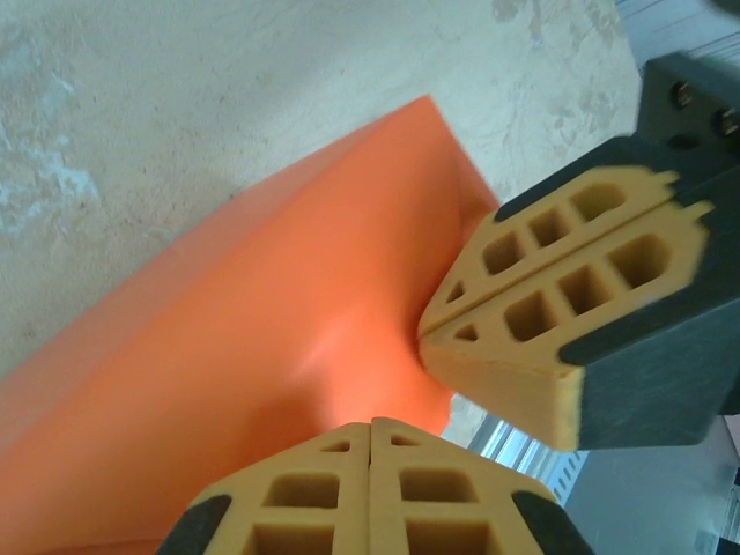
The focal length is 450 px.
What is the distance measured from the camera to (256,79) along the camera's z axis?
0.839 feet

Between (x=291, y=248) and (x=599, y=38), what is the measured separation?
21.16 inches

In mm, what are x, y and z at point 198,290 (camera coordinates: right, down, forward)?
(-35, 3, 93)

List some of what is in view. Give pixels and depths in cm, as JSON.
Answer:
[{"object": "orange paper", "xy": [254, 335], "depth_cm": 9.3}]

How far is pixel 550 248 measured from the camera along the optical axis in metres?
0.101

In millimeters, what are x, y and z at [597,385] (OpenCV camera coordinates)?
(45, 21, 86)

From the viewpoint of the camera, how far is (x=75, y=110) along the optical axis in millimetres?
204

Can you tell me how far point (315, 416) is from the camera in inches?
3.91

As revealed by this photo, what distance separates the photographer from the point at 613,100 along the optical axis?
0.502 metres

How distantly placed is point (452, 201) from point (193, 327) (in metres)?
0.076

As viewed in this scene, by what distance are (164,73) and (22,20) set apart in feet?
0.190

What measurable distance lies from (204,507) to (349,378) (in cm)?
4.8

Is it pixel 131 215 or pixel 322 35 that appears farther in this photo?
pixel 322 35

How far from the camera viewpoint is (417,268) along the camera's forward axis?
0.118 meters

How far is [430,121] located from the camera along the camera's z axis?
12.7cm

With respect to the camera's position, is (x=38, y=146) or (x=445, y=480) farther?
(x=38, y=146)

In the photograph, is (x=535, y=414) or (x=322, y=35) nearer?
(x=535, y=414)

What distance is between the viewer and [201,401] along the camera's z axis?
8.5cm
